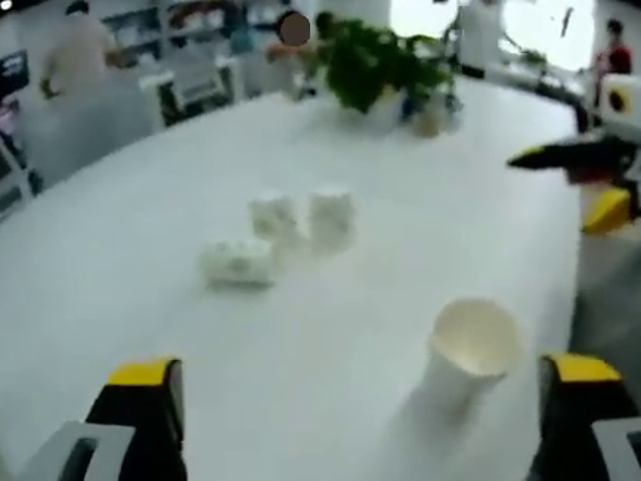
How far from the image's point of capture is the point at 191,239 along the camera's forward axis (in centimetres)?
47.4

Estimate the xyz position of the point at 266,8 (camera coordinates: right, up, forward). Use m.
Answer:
(-1.119, 4.228, 4.575)

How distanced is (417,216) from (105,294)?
50.5cm

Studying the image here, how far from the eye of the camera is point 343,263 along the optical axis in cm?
41.7

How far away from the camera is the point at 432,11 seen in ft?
13.390

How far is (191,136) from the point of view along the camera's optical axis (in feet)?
2.891

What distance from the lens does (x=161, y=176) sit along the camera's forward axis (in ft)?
2.201

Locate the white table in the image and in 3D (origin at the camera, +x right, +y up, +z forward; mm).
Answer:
[336,233], at (21, 9, 421)

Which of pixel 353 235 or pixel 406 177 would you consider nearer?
pixel 353 235

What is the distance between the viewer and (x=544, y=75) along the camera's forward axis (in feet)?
7.227

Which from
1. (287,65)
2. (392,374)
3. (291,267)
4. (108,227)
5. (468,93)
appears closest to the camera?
(392,374)

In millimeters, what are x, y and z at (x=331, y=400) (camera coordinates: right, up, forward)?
(7, -151, 270)

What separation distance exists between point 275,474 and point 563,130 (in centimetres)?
136.2

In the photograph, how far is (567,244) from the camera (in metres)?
0.408

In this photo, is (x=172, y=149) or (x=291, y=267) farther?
(x=172, y=149)

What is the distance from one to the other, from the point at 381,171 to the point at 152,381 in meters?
0.592

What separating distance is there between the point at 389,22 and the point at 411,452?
612.3 cm

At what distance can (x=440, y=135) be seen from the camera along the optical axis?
781mm
